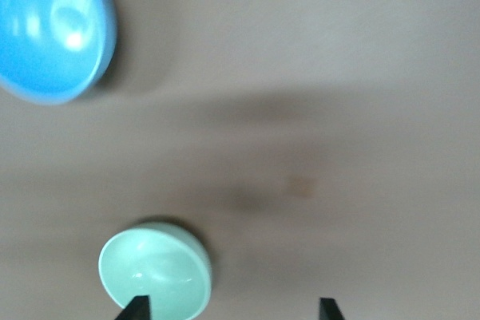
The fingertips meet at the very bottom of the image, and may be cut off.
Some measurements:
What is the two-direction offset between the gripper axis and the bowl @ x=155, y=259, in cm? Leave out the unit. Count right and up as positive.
(-11.4, -4.9)
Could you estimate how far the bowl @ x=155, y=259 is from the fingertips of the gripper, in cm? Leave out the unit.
24.9
